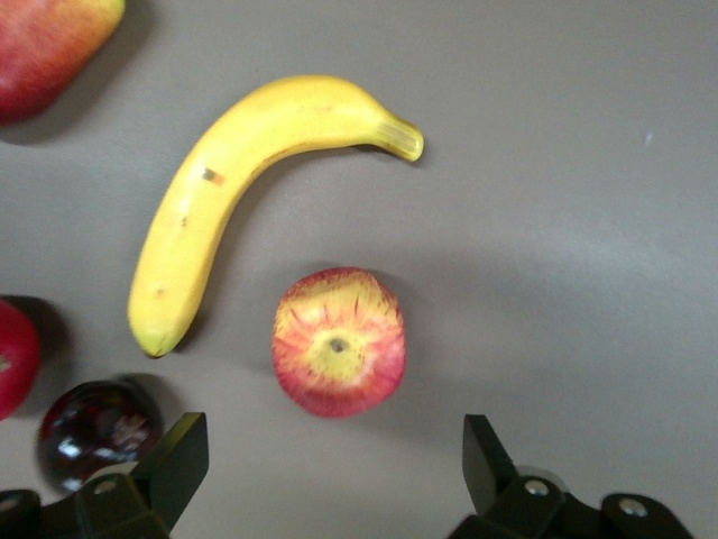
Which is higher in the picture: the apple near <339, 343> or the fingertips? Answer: The apple near <339, 343>
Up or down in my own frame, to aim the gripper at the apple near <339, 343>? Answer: up
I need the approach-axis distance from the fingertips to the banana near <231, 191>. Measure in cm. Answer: 6.5
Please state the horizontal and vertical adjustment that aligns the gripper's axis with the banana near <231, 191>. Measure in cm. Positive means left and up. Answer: +5.6, +9.9
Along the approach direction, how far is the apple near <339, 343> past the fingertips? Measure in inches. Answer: 1.5
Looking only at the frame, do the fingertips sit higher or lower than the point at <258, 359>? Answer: Lower
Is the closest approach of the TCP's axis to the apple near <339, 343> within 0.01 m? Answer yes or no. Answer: No
